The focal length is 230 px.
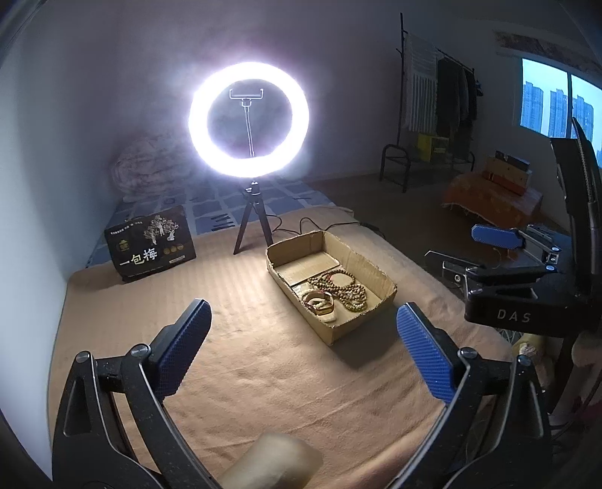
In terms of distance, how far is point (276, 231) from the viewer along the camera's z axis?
2.309 ft

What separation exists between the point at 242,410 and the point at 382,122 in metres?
2.39

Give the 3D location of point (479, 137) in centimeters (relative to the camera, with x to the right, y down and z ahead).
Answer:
(228.1, -128.9, 210.7)

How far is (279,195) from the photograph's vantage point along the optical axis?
0.98 m

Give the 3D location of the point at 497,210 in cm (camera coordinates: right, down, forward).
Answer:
(134.3, -18.4, 116.2)

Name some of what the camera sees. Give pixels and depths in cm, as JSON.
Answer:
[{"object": "box", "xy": [380, 274], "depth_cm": 44.9}]

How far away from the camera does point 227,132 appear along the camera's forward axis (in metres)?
0.44

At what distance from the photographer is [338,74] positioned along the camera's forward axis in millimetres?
1588

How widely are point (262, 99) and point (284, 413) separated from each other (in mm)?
578

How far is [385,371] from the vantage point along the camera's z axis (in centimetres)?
32.1

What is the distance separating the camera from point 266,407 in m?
0.28

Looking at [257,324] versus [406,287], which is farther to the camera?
[406,287]

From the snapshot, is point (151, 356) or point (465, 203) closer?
point (151, 356)

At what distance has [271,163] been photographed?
51.0 centimetres

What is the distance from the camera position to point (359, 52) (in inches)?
60.06

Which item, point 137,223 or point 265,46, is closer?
point 137,223

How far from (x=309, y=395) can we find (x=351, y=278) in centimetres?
28.3

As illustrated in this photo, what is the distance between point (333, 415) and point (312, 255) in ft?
1.28
